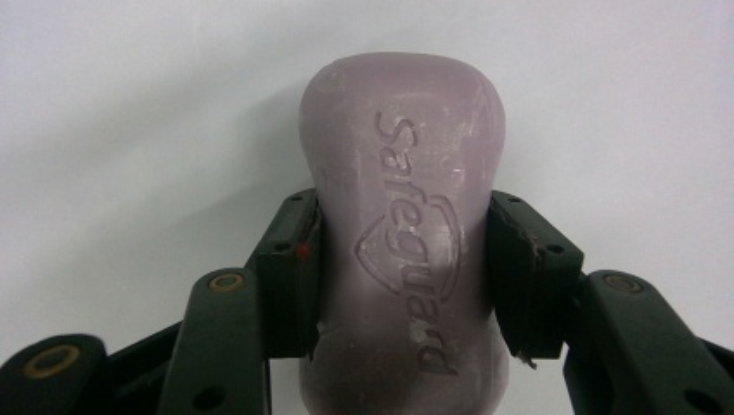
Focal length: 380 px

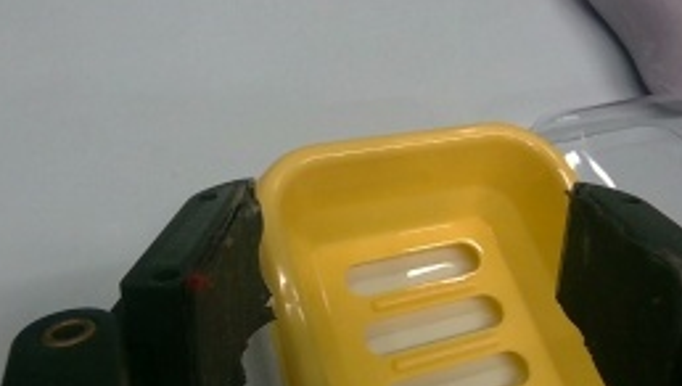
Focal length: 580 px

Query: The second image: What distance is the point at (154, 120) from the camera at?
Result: About 194 mm.
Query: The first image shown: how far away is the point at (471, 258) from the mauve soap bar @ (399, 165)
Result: About 26 mm.
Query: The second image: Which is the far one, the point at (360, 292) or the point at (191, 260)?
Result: The point at (360, 292).
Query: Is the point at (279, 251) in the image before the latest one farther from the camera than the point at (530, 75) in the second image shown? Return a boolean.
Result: False
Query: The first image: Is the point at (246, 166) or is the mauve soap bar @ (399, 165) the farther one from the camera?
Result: The point at (246, 166).
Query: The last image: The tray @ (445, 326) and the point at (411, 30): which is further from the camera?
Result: The point at (411, 30).
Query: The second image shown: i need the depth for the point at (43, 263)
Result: About 161 mm.
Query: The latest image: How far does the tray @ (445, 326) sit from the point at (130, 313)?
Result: About 112 mm.
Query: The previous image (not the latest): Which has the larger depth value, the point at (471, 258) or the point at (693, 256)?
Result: The point at (693, 256).
